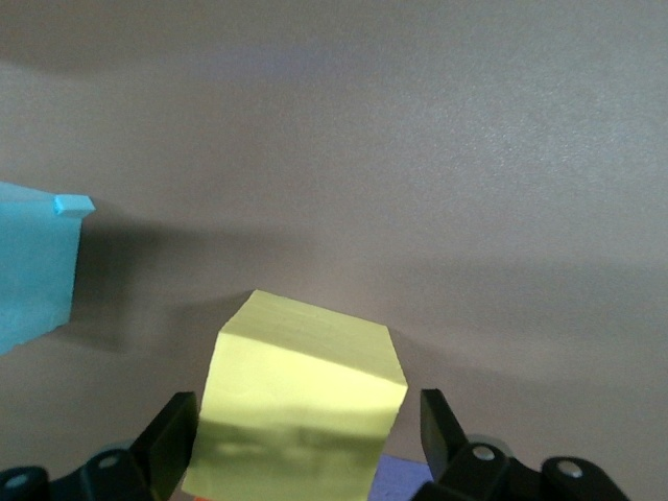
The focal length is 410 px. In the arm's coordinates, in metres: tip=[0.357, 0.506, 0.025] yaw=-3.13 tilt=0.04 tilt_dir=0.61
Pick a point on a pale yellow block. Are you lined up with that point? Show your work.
Pale yellow block: pixel (305, 391)
Spot straight below the gripper: (309, 399)
Gap right in the picture ≈ 0.001 m
Gap up in the picture ≈ 0.021 m
Picture right, in the arm's axes = (cos(yaw), sin(yaw)) = (cos(-3.13), sin(-3.13)) = (-1.000, -0.012)
Picture up, in the arm's axes = (-sin(yaw), cos(yaw)) = (0.012, -1.000)
Move = gap right · picture right + gap up · picture up = 0.001 · (-1.000, -0.012) + 0.021 · (0.012, -1.000) = (-0.001, -0.021) m
Target = tip + move = (0.357, 0.506) + (-0.001, -0.021) = (0.356, 0.485) m
Length of the move = √((-0.001)² + (-0.021)²) = 0.021 m
Lined up (within 0.02 m)? 0.021 ≥ 0.02, so no
